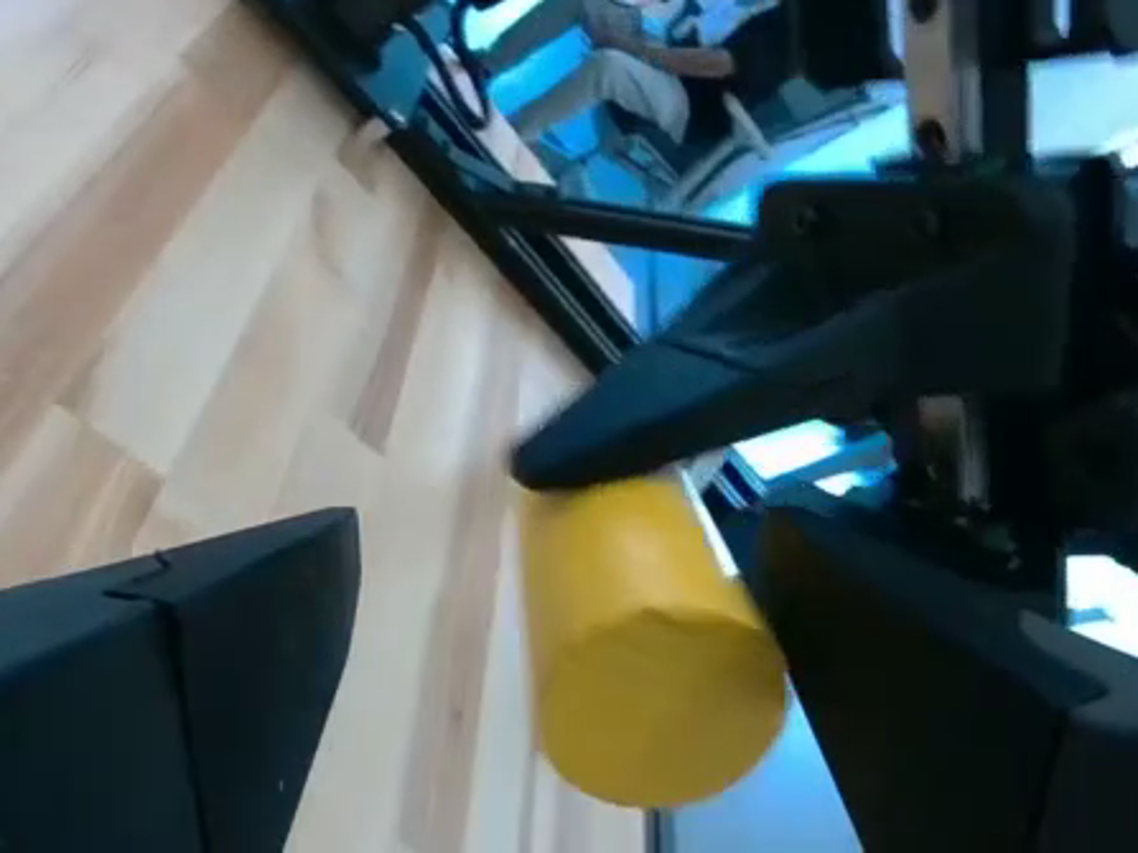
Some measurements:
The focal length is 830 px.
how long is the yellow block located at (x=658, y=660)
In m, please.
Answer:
~0.044 m
